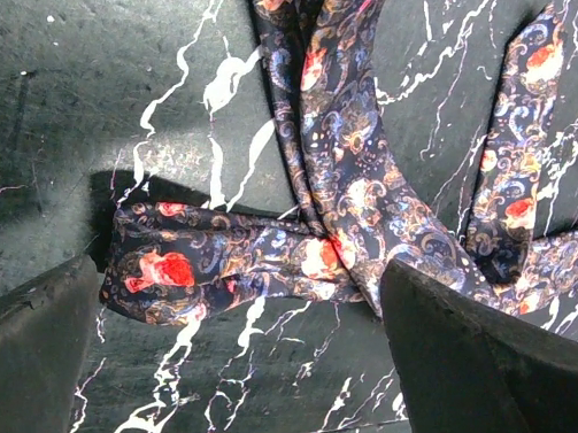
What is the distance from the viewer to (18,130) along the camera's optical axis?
0.144m

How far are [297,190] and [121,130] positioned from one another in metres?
0.080

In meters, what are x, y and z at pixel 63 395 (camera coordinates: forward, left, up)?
(0.118, 0.055, -0.044)

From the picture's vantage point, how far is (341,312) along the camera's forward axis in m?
0.276

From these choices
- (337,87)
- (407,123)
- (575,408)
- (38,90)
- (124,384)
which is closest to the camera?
(575,408)

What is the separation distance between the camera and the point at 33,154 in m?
0.149

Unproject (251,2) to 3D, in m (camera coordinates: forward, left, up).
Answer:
(0.167, 0.013, 0.073)

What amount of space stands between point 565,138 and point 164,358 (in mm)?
271

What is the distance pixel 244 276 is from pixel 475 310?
0.112m

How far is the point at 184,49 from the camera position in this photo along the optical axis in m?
0.162

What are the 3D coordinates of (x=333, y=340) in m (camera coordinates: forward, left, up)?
(0.284, -0.025, -0.070)

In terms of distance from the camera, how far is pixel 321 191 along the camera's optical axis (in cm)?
20.9

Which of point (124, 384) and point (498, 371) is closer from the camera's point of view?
point (498, 371)

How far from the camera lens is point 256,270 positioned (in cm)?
20.7

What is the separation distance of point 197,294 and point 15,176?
0.070m

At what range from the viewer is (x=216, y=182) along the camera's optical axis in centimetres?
19.2

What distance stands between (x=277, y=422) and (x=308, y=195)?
15.1 cm

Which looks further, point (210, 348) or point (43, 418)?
point (210, 348)

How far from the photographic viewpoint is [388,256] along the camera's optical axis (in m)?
0.229

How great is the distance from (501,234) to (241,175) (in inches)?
6.94

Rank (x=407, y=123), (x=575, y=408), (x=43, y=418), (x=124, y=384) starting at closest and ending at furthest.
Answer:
(x=575, y=408) < (x=43, y=418) < (x=124, y=384) < (x=407, y=123)

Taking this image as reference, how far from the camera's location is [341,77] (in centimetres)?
18.6

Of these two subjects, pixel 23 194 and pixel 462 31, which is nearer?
pixel 23 194
